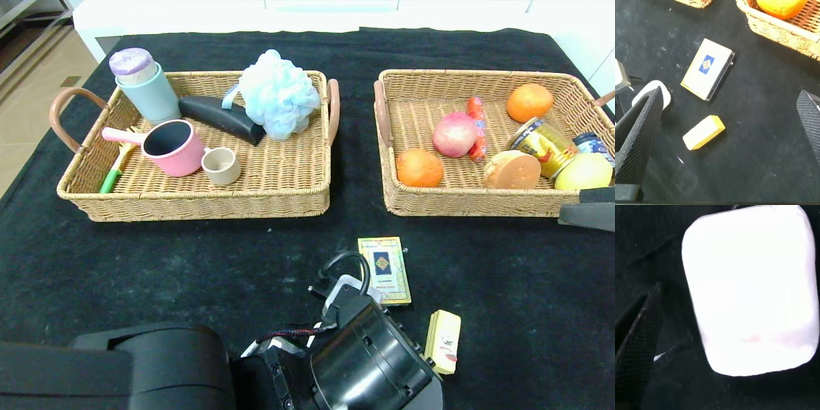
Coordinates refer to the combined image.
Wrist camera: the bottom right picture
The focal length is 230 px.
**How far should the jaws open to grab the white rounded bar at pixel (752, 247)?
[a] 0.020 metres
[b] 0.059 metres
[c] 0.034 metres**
[b] 0.059 metres

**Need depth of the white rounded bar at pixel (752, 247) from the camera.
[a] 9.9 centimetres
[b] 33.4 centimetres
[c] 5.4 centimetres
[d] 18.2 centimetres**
[a] 9.9 centimetres

